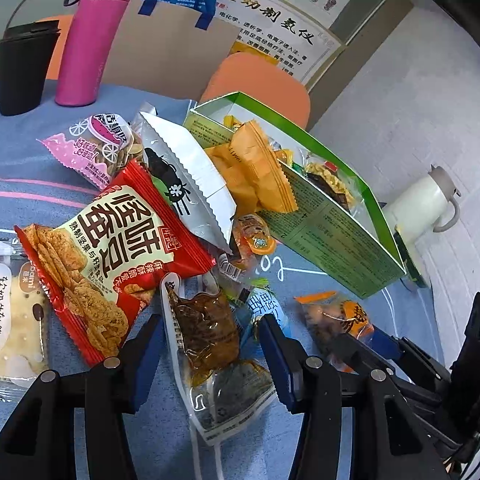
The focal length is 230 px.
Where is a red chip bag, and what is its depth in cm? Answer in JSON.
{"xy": [112, 259], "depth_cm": 10.7}
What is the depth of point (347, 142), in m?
0.75
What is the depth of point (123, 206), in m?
0.11
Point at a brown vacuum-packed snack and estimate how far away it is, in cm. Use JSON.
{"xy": [208, 329], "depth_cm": 11.3}
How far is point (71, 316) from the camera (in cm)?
8.8
